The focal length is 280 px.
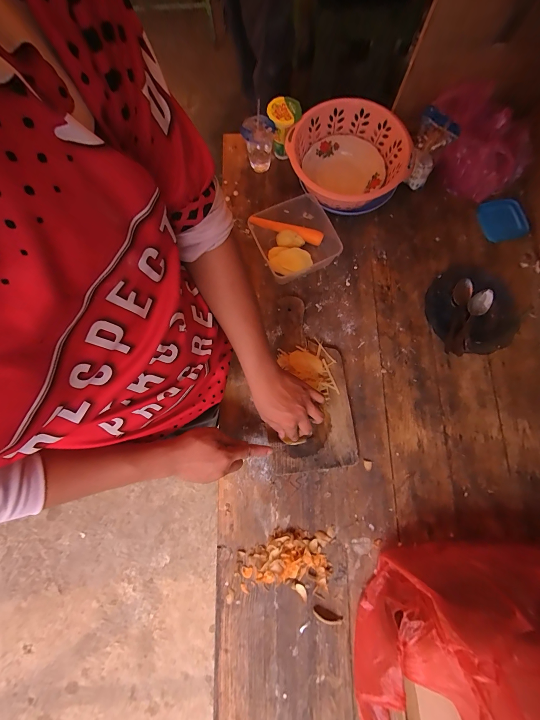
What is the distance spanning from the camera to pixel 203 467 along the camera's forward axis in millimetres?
443

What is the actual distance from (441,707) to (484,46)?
3.401ft

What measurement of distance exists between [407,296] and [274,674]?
2.382ft

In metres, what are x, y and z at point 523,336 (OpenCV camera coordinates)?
(0.518, -0.047, 0.574)

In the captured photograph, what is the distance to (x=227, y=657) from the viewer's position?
47.1cm

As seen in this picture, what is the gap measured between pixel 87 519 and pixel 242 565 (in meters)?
1.053

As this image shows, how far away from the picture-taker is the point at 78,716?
3.429 ft

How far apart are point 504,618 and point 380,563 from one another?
16.9 centimetres

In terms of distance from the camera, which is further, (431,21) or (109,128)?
(431,21)

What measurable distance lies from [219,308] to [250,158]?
44.5 centimetres

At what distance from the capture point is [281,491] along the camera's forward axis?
0.526 m

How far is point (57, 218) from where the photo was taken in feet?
0.578

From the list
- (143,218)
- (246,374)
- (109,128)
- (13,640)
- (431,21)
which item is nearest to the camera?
(109,128)

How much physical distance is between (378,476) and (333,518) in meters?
0.115

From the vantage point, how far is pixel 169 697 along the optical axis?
1.064 meters

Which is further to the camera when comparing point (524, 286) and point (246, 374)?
point (524, 286)

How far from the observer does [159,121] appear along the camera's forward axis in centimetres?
23.3

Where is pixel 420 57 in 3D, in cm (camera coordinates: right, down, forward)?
(29.9, -60.2, 55.9)

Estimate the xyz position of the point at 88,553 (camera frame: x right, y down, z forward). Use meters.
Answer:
(-0.756, 0.806, 1.174)

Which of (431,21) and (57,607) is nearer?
(431,21)

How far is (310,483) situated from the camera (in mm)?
529

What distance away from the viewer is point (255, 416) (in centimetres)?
55.5

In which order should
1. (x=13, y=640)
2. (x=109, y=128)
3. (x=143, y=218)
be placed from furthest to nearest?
(x=13, y=640) → (x=143, y=218) → (x=109, y=128)
